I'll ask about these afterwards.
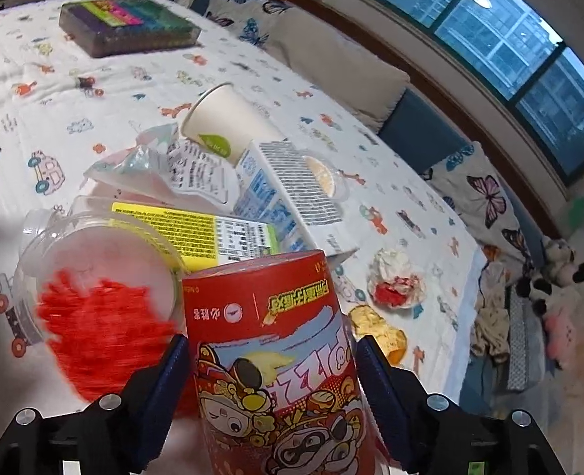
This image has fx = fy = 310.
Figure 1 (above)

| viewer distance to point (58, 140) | 8.4 in |
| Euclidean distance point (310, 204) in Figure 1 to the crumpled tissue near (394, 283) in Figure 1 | 4.4 in |
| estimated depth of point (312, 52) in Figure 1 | 42.5 in |
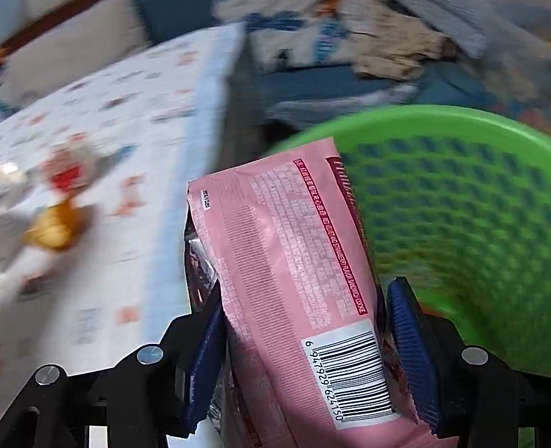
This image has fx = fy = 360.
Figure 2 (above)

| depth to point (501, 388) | 2.4 in |
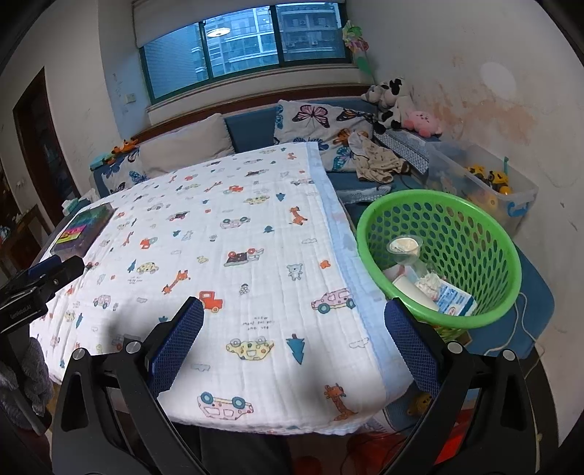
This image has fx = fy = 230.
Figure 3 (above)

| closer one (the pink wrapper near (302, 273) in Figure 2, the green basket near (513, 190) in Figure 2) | the pink wrapper |
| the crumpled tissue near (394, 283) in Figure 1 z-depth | 10.3 in |
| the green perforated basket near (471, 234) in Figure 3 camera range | 12.8 in |
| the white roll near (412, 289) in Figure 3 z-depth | 11.9 in |
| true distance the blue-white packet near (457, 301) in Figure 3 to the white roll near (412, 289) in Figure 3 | 4.0 in |
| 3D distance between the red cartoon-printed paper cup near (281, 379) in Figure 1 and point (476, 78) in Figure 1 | 82.5 in |
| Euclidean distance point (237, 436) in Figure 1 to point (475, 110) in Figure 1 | 80.7 in |
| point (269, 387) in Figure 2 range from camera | 3.9 in |
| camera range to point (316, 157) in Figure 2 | 5.1 in |
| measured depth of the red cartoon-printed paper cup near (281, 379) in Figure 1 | 3.4 in |
